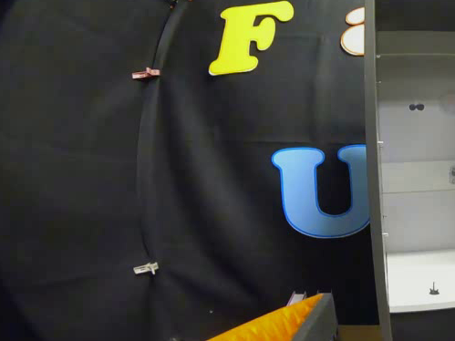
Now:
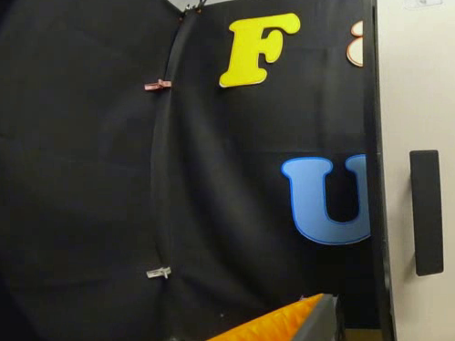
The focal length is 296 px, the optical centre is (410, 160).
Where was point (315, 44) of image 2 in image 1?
[308, 31]
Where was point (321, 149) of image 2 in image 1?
[313, 139]
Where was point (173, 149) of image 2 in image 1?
[161, 140]
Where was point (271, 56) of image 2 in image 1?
[263, 44]
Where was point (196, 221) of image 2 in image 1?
[184, 214]
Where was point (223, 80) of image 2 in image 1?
[213, 68]
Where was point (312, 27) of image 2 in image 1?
[305, 15]
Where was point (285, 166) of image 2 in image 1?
[276, 157]
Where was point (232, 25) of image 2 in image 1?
[224, 13]
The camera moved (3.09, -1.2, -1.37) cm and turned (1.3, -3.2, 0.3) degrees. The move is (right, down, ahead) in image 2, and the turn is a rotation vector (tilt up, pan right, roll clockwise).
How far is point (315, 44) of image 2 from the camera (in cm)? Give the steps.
In image 1: (308, 31)
Lens distortion: too large to triangulate
Estimated depth ≈ 87.2 cm
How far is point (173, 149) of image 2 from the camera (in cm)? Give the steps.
In image 1: (161, 140)
Lens distortion: too large to triangulate
Estimated depth ≈ 76.9 cm
